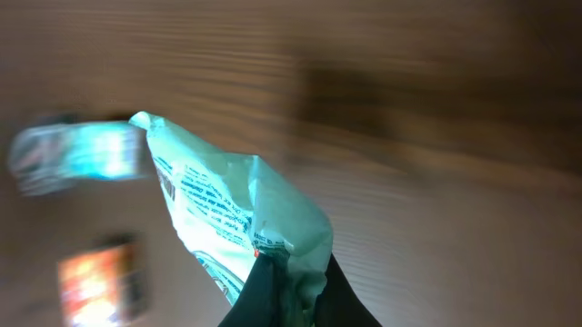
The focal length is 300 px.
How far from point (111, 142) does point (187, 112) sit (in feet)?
0.25

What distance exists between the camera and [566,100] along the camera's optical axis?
0.643 feet

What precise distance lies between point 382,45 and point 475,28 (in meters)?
0.07

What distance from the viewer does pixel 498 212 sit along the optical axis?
20.3 cm

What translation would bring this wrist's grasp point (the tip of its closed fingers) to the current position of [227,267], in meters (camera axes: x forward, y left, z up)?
(0.012, 0.022, -0.003)

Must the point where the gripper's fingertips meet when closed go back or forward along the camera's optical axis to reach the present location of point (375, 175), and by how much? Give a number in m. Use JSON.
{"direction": "forward", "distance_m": 0.136}

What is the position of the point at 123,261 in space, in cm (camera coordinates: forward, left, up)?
(27.2, 15.3, -9.2)

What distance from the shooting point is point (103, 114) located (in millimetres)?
327

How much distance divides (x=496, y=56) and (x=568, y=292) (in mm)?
164

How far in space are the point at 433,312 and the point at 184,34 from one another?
1.090 ft

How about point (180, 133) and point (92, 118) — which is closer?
point (180, 133)

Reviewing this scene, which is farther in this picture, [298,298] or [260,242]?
[260,242]

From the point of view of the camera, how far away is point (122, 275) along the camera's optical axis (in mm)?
267

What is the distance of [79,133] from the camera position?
0.29 meters

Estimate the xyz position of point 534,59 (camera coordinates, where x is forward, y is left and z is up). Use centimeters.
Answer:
(20.4, -17.1, 7.2)

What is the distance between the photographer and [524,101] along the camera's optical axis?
8.02 inches

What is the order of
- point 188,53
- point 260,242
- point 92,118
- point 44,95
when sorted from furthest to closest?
point 44,95 > point 92,118 > point 188,53 > point 260,242

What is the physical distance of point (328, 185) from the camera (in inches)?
9.53

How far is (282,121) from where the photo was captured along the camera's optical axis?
0.26 metres

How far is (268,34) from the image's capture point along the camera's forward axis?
27.1 cm

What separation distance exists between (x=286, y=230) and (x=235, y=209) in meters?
0.02

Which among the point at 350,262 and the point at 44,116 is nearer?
the point at 350,262

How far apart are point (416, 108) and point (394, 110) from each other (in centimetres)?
1.7

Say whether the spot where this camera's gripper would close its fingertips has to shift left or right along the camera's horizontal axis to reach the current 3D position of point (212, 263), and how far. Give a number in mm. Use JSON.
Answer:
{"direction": "left", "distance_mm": 28}

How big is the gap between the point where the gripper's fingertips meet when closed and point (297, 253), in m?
0.01

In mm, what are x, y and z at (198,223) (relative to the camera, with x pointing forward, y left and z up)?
(107, 33, -22)

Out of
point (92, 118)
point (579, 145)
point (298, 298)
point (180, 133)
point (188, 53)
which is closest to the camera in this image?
point (298, 298)
